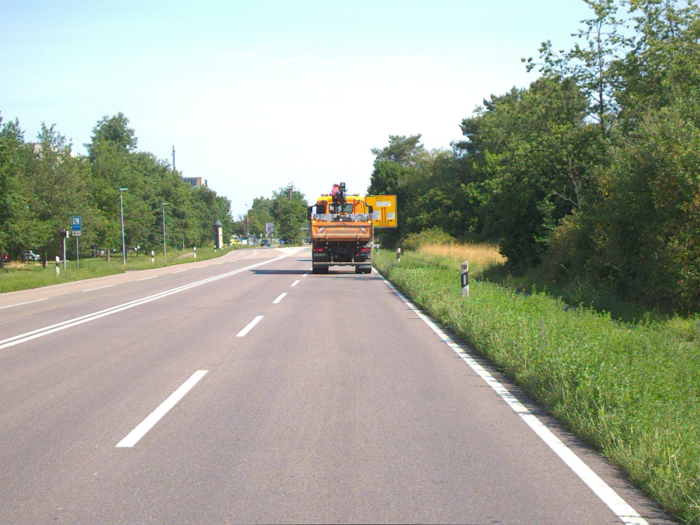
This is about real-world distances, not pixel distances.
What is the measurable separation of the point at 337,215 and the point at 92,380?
4927cm

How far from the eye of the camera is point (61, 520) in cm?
803

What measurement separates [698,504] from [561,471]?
1710 millimetres

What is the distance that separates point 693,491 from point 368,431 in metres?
3.88

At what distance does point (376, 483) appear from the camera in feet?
30.5

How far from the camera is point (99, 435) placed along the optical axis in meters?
11.5

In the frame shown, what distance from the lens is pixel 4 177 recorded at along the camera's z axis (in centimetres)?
7193

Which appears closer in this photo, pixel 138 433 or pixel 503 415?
pixel 138 433

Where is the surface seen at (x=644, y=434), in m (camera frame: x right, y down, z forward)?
(2.02, 1.17, 10.25)

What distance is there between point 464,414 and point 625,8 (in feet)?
139

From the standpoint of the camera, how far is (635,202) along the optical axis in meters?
32.9

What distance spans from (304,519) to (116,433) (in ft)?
12.3

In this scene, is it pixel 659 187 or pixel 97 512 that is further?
pixel 659 187

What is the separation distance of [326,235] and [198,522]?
52.7 meters

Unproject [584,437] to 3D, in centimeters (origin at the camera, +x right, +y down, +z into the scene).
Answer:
(177, 132, 1134)

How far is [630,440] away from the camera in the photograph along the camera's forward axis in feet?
33.7

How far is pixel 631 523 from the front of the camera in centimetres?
807

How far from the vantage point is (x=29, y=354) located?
749 inches

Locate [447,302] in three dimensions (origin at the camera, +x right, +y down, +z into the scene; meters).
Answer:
(1.87, 0.77, 28.57)

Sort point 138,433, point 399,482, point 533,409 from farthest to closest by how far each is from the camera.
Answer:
point 533,409 > point 138,433 > point 399,482

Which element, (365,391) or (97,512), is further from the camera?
(365,391)

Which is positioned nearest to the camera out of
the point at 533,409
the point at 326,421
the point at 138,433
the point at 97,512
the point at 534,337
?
the point at 97,512

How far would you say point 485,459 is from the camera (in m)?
10.3
